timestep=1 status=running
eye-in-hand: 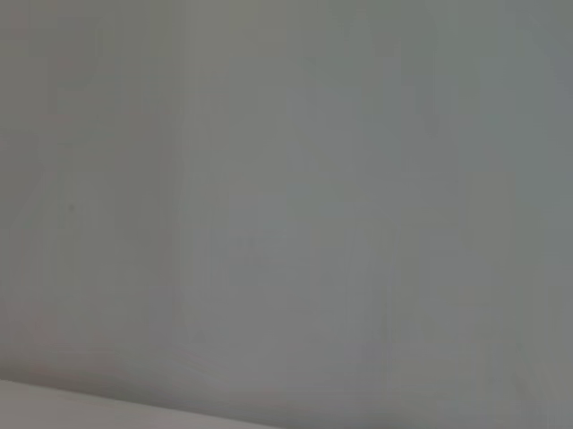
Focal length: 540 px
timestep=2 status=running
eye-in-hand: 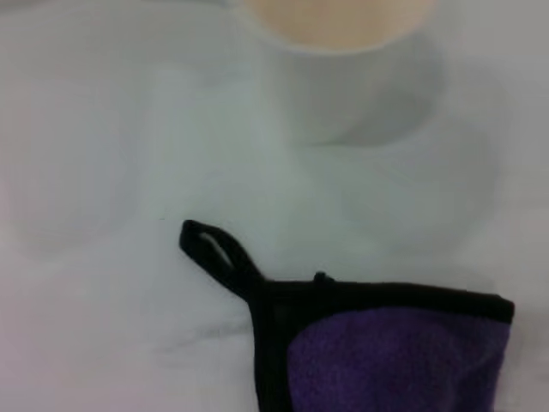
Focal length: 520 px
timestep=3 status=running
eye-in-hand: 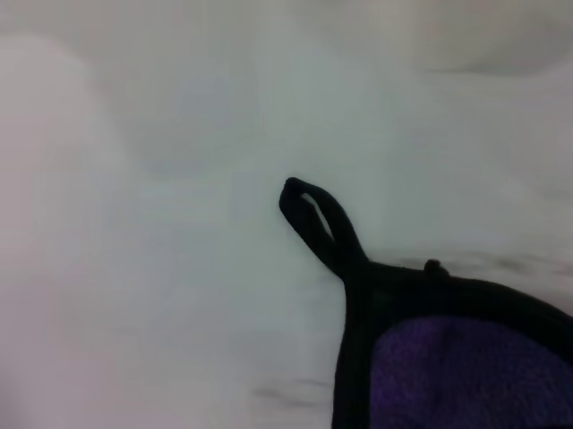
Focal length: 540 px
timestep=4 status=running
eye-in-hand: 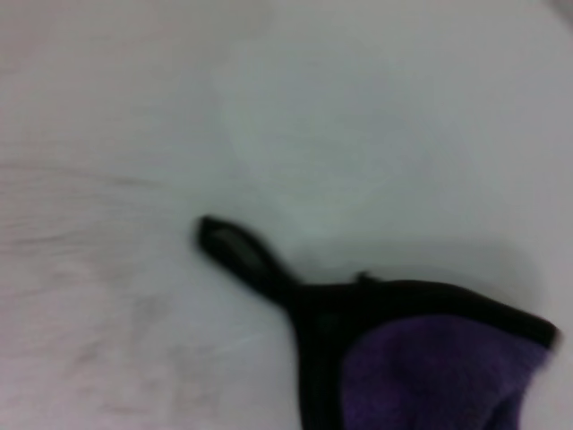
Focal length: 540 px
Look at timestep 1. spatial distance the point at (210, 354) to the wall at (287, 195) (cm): 13.7
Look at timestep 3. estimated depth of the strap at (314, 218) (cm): 27.1
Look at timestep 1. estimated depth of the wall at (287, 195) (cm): 38.0
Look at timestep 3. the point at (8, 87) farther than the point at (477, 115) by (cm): 5.7
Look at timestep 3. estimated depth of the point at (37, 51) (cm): 30.3
